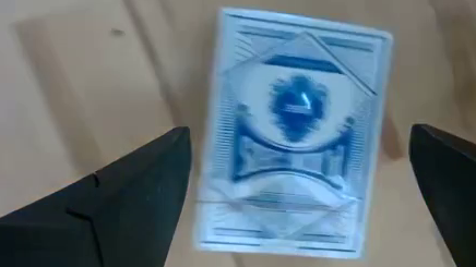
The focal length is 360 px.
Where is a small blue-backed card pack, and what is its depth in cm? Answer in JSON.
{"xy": [294, 147], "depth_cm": 13.0}
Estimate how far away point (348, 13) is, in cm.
15.3
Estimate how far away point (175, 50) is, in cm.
14.6
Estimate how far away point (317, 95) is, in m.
0.130
